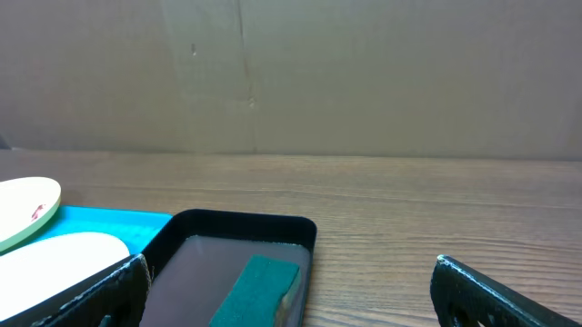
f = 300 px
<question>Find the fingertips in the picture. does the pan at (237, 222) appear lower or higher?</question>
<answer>Higher.</answer>
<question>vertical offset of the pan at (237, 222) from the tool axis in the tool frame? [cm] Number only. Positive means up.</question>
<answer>-15.7</answer>
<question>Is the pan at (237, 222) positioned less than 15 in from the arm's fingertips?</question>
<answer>Yes.</answer>
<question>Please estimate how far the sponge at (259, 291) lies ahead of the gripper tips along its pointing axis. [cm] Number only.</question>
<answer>13.0</answer>
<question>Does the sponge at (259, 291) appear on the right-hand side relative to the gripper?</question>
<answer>No.</answer>
